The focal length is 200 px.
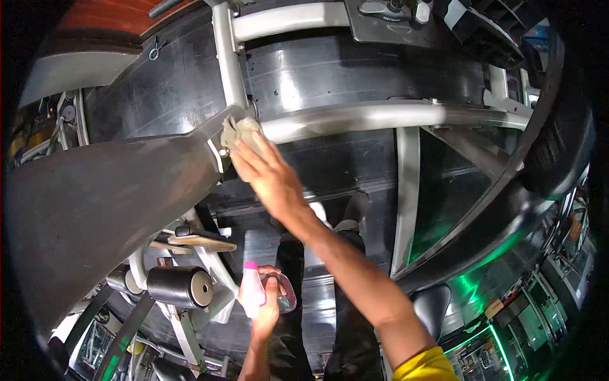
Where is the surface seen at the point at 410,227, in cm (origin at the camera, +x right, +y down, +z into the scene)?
(48.8, 14.9, 79.3)

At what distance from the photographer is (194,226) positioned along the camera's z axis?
0.787 meters

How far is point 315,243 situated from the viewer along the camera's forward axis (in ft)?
0.986

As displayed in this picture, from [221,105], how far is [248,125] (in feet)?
1.513

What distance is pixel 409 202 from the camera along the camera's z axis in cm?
74.5

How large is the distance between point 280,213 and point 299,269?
46.5 centimetres

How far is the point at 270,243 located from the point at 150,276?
636 millimetres

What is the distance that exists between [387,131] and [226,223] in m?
0.823

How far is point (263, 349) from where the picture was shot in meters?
0.269

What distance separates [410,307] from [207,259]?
96.7 cm

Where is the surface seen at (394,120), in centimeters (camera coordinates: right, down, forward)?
(17.6, -14.7, 33.2)

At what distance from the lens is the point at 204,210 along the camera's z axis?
32.56 inches

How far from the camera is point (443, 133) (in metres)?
0.369

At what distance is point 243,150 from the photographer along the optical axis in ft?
1.055

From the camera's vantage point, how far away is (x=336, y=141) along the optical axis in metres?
0.711

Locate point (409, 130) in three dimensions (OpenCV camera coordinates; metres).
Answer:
(0.384, -0.236, 0.608)

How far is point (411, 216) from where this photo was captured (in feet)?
2.529
